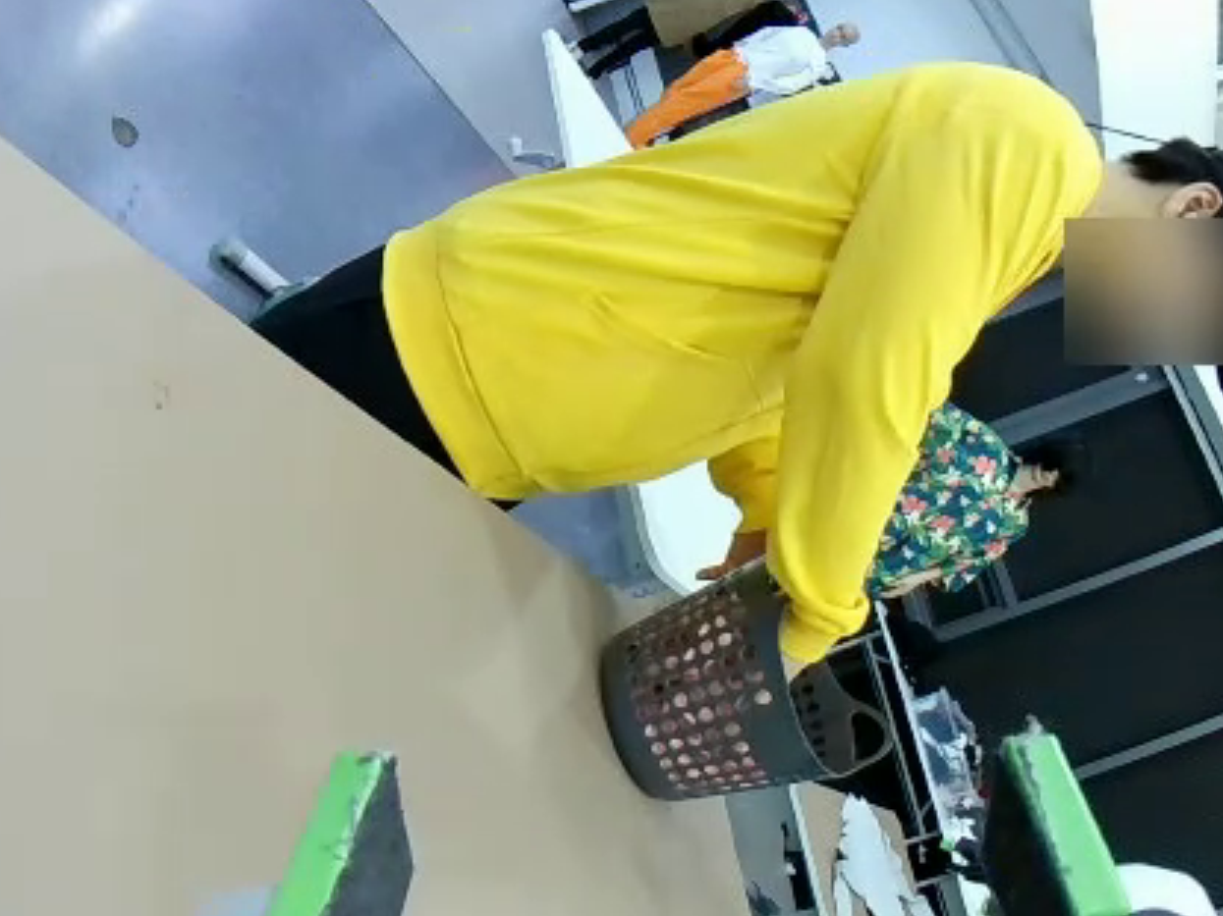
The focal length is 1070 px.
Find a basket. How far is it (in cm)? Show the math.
Position in the image: (708, 690)
Opposite edges: (686, 598), (774, 785)
Span in pixels = √((774 − 686)² + (785 − 598)²) = 207 px
True span ≈ 20.9 cm
Depth = focal length × true span / span in pixels = 1070 × 20.9 / 207 = 108.0 cm
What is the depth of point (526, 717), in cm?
89.4
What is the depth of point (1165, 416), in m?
4.71
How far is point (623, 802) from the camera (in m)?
1.02
